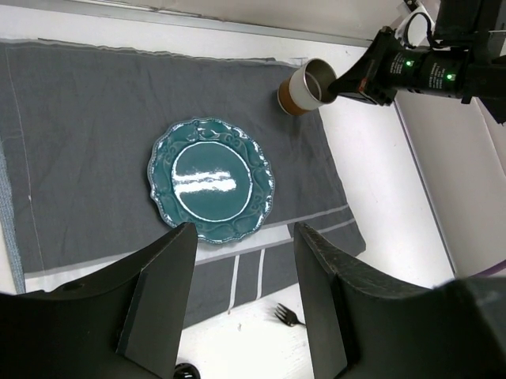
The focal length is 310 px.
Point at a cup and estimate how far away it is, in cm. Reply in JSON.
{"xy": [303, 92], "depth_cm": 52.0}
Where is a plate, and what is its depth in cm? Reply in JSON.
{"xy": [209, 174], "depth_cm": 48.9}
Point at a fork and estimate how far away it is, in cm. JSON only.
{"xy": [283, 313], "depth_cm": 49.6}
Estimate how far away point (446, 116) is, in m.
0.744
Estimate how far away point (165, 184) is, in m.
0.446
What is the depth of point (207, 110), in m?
0.516
